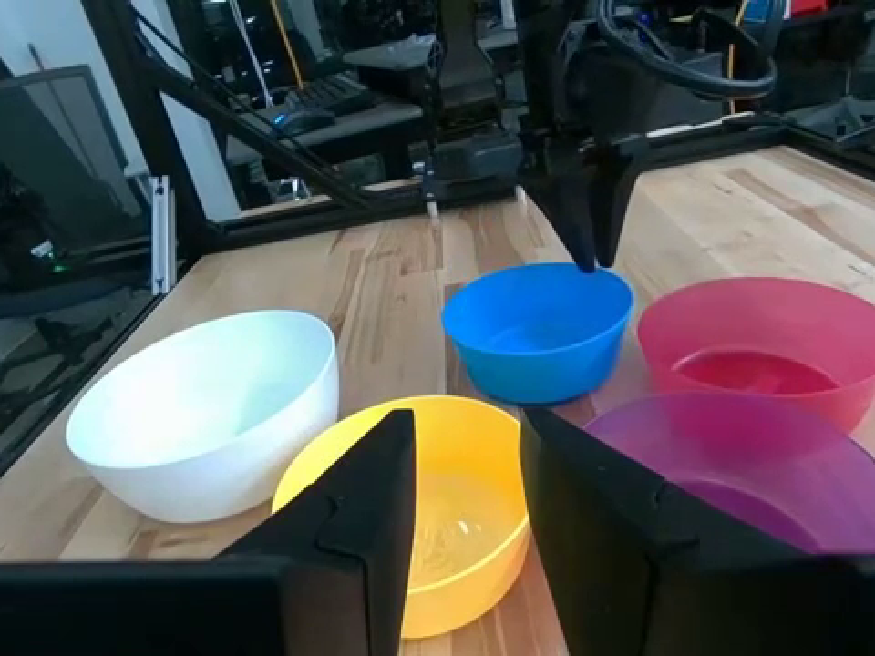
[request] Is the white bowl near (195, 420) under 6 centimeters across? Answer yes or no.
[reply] No.
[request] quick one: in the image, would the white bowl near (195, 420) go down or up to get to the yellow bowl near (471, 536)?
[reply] Down.
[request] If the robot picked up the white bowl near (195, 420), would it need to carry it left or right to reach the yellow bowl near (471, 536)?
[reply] Right.
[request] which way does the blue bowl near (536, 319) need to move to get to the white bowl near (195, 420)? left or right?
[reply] Left.
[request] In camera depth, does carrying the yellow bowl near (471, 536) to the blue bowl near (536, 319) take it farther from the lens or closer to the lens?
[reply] Farther.
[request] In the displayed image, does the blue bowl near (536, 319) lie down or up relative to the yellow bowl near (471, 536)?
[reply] Up.
